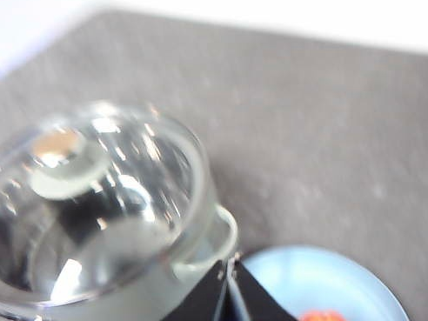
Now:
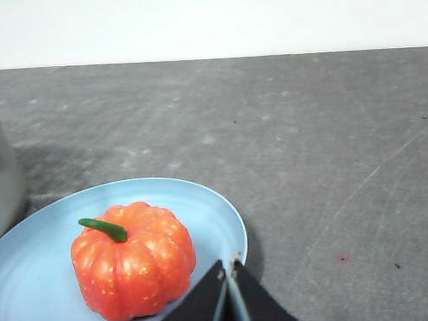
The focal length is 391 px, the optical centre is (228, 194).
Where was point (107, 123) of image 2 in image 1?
[278, 138]
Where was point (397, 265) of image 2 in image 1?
out of view
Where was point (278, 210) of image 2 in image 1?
out of view
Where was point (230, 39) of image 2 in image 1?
[414, 31]
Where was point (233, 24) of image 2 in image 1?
[423, 17]
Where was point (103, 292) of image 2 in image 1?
out of view
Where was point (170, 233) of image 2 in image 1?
out of view
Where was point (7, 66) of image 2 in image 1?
[174, 17]
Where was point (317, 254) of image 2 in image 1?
out of view
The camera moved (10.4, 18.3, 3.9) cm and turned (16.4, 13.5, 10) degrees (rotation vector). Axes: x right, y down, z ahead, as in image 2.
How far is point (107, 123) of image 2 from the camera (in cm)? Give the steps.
Same point in image 1: (278, 138)
Lens distortion: small
Corrected for the turn = (278, 138) rotated by (-16.4, -13.5, -10) degrees = (185, 251)
Parallax in y = 251 - 123 = 128 px
Pixels from centre = 251 - 194 = 57 px
Depth = (focal length * move down - pixels from centre * move ahead) / parallax = (391 * 18.3 - 57 * 3.9) / 128 = (7155.3 - 222.3) / 128 = 6933 / 128 = 54.2 cm
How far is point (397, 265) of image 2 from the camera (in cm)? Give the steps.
Same point in image 1: out of view, so can't triangulate
Depth ~ 27.8 cm
